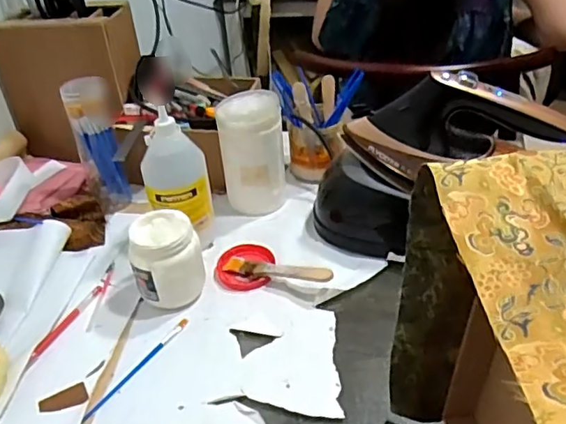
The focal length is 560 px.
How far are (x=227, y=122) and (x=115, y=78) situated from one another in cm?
21.9

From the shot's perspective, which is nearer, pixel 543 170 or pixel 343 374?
pixel 543 170

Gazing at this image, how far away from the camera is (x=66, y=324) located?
61.5 cm

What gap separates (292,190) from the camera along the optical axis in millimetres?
784

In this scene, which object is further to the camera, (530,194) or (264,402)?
(264,402)

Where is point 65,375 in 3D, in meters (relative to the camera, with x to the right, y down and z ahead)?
(-0.220, 0.165, 0.561)

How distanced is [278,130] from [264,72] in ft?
3.545

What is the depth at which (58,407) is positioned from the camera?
1.756ft

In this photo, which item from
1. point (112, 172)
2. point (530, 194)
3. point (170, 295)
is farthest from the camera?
point (112, 172)

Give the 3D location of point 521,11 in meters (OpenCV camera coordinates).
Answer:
(0.494, -0.416, 1.165)

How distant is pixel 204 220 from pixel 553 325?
1.616ft

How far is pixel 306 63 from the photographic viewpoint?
1165 millimetres

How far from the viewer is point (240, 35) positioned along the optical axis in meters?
1.720

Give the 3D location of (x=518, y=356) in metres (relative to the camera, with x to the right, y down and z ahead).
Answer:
(0.102, 0.062, 0.245)

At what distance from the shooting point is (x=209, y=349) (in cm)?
57.9

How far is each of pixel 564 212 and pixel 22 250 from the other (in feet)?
2.070

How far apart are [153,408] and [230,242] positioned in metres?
0.245

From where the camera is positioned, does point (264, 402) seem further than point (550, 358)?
Yes

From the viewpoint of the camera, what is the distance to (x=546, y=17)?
1071 millimetres

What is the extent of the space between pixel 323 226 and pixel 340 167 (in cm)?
8.0

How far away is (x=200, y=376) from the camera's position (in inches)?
21.78

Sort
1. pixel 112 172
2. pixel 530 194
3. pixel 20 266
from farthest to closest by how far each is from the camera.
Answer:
pixel 112 172 → pixel 20 266 → pixel 530 194

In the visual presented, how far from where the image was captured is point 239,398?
533 mm
